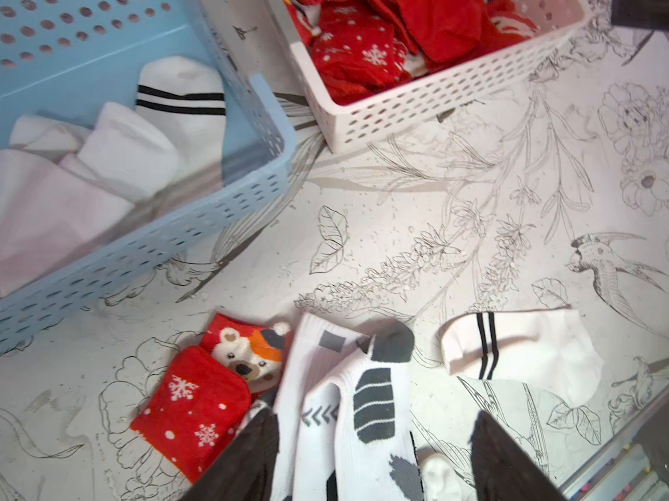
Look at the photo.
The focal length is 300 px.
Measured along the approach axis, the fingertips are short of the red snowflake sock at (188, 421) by 8.9 centimetres.
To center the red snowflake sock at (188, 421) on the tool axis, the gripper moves 14.4 centimetres to the left and 12.0 centimetres down.
